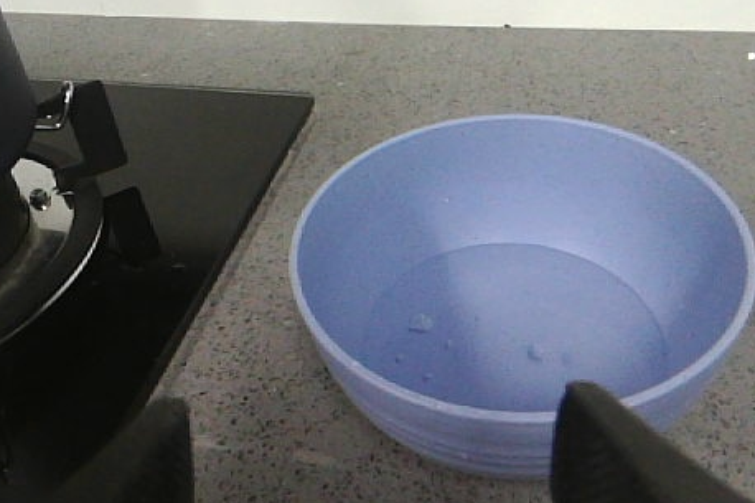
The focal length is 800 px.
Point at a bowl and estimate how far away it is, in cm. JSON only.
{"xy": [488, 263], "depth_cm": 33.6}
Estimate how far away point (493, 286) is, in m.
0.330
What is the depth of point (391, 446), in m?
0.293
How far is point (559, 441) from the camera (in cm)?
11.1
